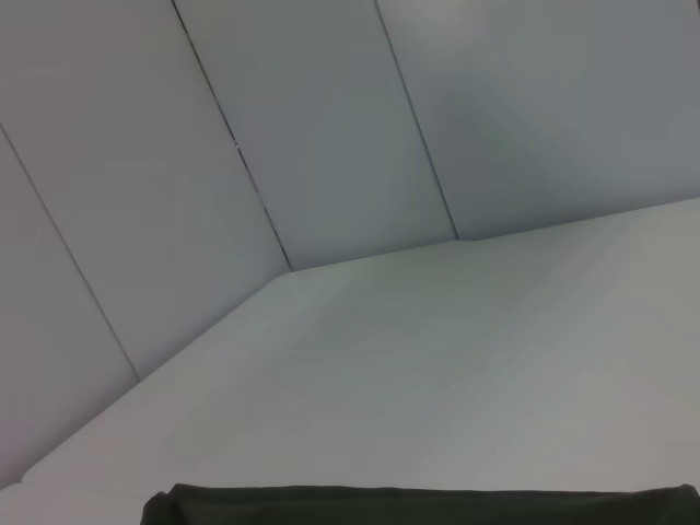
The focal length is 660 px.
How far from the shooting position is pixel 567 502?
435mm

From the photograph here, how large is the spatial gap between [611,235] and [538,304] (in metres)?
0.177

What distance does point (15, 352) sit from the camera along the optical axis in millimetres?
891

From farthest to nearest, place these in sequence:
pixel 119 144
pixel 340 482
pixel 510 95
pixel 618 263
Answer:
1. pixel 119 144
2. pixel 510 95
3. pixel 618 263
4. pixel 340 482

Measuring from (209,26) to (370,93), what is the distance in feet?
1.036

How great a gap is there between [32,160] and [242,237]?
0.380 meters

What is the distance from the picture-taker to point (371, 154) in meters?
1.061

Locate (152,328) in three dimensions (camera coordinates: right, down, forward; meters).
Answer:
(-0.322, 0.101, 1.054)

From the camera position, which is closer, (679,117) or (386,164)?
(679,117)

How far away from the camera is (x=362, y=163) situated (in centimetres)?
107.7

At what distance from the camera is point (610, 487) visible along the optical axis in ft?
1.431

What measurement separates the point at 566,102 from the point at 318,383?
484 mm

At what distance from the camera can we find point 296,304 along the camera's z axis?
3.522ft

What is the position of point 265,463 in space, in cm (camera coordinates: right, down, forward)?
(-8.7, 19.0, 63.9)

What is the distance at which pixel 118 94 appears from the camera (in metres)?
1.042

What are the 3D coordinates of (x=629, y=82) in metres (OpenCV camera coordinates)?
(0.336, -0.224, 0.823)

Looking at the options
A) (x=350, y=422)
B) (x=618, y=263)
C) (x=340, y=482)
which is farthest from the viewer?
(x=618, y=263)

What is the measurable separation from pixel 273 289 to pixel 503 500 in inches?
31.40

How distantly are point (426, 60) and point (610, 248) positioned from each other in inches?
14.47

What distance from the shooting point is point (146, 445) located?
0.788 meters

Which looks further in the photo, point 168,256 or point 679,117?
point 168,256

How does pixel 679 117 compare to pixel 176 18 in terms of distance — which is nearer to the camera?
pixel 679 117

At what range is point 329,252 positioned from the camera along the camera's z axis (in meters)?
1.205
